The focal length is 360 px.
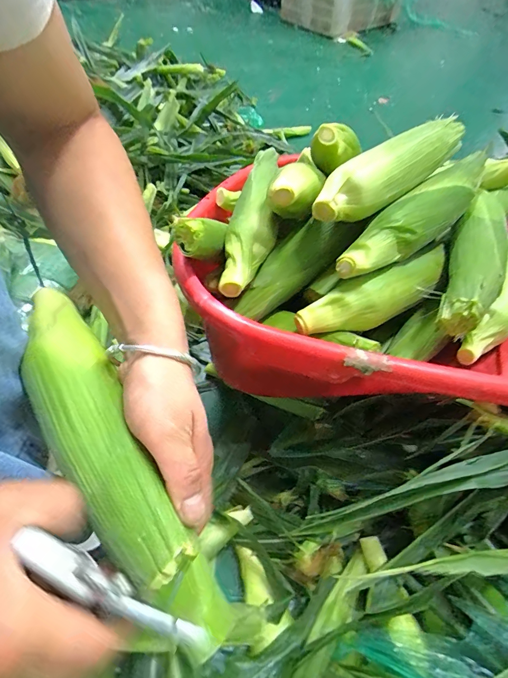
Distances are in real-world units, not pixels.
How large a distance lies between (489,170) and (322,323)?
370 mm

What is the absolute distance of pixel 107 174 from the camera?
0.898 feet

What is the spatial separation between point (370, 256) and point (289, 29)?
7.055 feet

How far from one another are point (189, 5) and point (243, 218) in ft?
7.867

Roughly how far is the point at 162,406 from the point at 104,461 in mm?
44

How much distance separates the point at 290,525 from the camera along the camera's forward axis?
42.0 cm

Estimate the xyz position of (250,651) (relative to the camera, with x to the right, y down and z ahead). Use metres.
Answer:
(-0.004, 0.306, 0.353)

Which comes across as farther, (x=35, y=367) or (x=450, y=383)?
(x=450, y=383)

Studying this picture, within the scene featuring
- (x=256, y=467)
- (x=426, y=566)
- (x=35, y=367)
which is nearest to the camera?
(x=35, y=367)

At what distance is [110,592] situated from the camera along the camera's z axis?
17.5cm

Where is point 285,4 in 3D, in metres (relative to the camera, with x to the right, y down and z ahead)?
(0.170, -1.776, 1.919)

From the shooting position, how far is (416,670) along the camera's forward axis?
296 mm

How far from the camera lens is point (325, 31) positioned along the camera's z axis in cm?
186.6

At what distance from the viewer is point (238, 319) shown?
0.351 meters

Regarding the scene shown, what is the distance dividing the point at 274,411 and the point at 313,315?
0.800ft

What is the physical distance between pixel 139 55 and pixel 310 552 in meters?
1.247

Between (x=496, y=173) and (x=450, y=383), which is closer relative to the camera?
(x=450, y=383)

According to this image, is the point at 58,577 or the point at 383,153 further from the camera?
the point at 383,153

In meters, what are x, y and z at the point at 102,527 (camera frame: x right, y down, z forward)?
(-0.082, 0.101, 0.195)

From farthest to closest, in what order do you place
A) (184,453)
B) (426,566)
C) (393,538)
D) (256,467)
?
(256,467) → (393,538) → (426,566) → (184,453)

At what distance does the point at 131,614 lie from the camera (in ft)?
0.563

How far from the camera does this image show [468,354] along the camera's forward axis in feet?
1.161

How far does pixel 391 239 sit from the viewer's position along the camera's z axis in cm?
35.1
